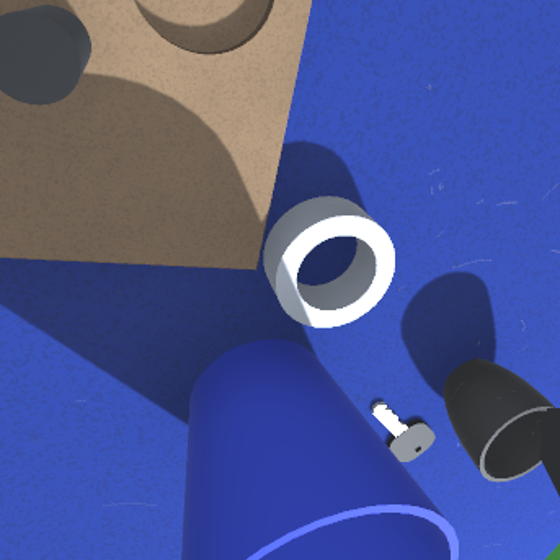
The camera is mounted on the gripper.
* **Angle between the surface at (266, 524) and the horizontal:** 82 deg
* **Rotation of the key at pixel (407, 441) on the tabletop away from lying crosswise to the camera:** 54 deg
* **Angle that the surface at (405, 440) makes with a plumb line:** 89 deg
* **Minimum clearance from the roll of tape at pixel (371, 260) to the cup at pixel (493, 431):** 8 centimetres
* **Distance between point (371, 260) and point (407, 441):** 13 centimetres
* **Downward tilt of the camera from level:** 56 deg
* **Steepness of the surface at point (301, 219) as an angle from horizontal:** 90 deg
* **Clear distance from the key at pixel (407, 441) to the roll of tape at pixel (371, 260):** 7 centimetres
